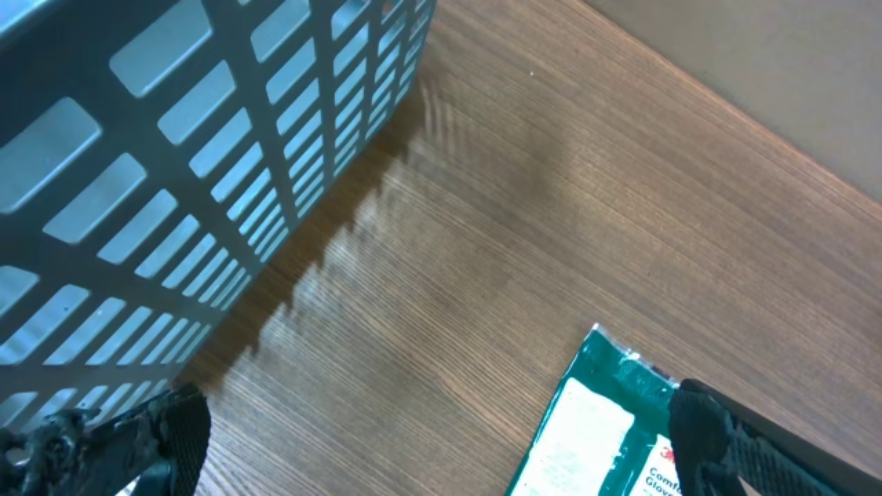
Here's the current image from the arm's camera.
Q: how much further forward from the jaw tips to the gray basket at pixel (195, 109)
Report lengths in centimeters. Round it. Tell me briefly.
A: Looks like 6 cm.
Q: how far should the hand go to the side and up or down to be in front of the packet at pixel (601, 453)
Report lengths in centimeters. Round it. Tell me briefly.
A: Just 11 cm right and 20 cm down.
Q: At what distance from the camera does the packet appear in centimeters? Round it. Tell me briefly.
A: About 32 cm from the camera.
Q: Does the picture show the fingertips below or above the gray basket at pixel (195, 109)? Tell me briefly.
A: In the picture, the fingertips are below the gray basket at pixel (195, 109).
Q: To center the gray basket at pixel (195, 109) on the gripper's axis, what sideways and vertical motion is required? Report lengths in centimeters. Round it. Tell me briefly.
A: Move the gripper 7 cm left and 5 cm up.
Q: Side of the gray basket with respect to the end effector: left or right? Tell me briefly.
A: Easy: left.
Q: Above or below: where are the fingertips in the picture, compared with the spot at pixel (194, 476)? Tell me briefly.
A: In the picture, the fingertips are above the spot at pixel (194, 476).
